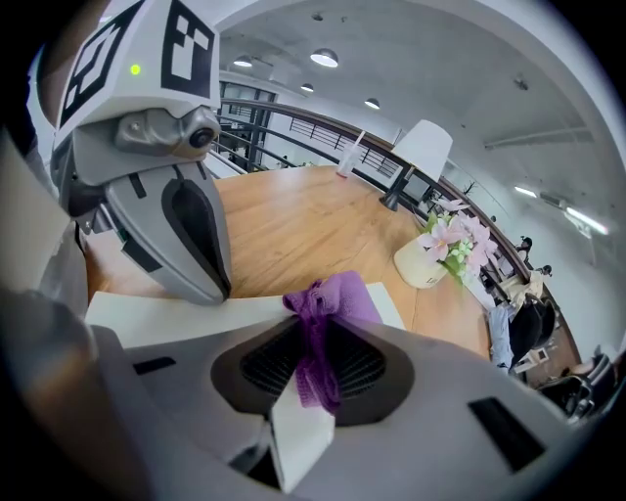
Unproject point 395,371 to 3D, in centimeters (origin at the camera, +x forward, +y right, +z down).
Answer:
(4.0, 2.9, 4.5)

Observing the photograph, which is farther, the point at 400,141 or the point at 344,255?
the point at 400,141

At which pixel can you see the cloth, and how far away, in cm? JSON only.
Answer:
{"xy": [332, 294], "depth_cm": 11.8}

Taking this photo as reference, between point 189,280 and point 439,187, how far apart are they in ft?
3.171

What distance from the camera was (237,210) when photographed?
0.269 metres

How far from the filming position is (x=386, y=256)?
33.1 cm

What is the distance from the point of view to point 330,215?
1.209ft

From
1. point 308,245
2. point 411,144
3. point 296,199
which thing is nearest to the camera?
point 308,245

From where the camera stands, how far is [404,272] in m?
0.292

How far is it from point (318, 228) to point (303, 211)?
0.059 meters

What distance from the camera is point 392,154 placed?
2.074ft

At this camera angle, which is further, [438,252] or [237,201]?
[237,201]

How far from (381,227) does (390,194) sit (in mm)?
259

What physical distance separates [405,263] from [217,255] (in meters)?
0.335

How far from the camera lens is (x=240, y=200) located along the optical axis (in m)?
0.294

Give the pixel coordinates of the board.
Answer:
(176, 313)

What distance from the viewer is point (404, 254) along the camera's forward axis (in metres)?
0.301

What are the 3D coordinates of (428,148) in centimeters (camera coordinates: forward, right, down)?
(39.7, 41.0, -35.4)

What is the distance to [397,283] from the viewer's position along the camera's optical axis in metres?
0.283
